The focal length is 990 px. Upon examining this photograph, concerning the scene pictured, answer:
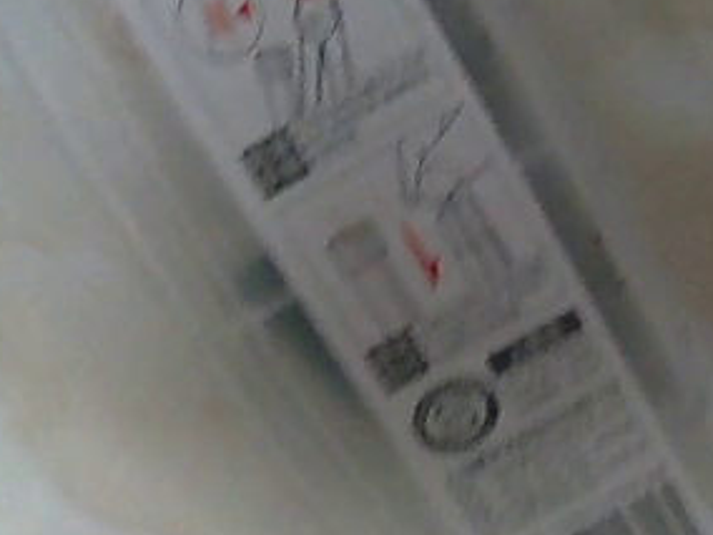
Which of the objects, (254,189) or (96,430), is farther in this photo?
(96,430)

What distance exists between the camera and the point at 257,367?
116mm

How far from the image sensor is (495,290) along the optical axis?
96mm

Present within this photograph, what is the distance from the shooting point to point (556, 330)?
0.097 metres

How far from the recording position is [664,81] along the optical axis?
107 mm

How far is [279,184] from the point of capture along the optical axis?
0.095 m

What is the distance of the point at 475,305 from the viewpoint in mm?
96

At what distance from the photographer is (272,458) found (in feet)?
0.391

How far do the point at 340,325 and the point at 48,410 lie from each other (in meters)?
0.042

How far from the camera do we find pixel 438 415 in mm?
99

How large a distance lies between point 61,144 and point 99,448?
0.118 feet

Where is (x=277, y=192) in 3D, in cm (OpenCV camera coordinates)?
(-0.7, -0.7, 9.5)

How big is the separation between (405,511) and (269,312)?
1.17 inches

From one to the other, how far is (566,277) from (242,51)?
0.038 metres

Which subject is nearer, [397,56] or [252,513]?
[397,56]

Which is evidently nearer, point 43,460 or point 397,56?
point 397,56

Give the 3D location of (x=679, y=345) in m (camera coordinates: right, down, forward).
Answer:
(0.038, 0.009, 0.114)

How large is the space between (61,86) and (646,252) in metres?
0.067

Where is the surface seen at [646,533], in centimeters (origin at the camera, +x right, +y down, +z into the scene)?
(3.1, 2.8, 10.2)

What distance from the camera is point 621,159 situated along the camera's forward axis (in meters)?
0.109
